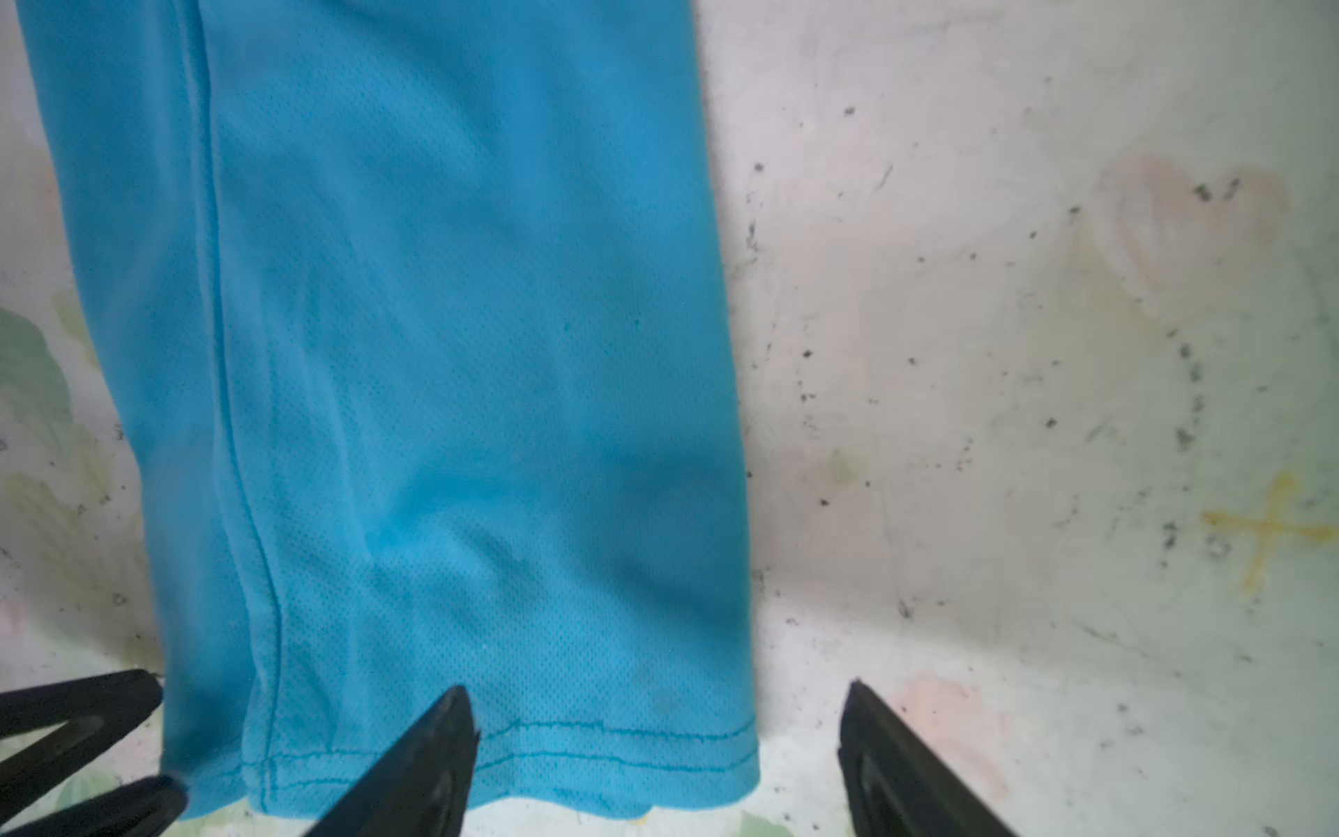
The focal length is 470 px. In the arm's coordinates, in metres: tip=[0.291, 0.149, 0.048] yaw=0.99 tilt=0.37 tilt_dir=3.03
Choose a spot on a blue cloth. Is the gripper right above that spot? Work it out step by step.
Blue cloth: at (392, 224)
Where the gripper would land: (678, 633)
Offset right in the image ~ -0.073 m
Offset up in the image ~ 0.097 m
Image right, in the arm's axes = (cos(yaw), sin(yaw)) = (cos(0.99), sin(0.99)) = (0.549, 0.836)
Image up, in the arm's axes = (-sin(yaw), cos(yaw)) = (-0.836, 0.549)
Move = offset right * image right + offset up * image up = -0.073 * (0.549, 0.836) + 0.097 * (-0.836, 0.549) = (-0.121, -0.008) m
Goal = tip + move = (0.291, 0.149) + (-0.121, -0.008) = (0.170, 0.141) m
Distance to move = sqrt((-0.121)**2 + (-0.008)**2) = 0.121 m
Lined up (within 0.02 m)? 0.121 >= 0.02, so no
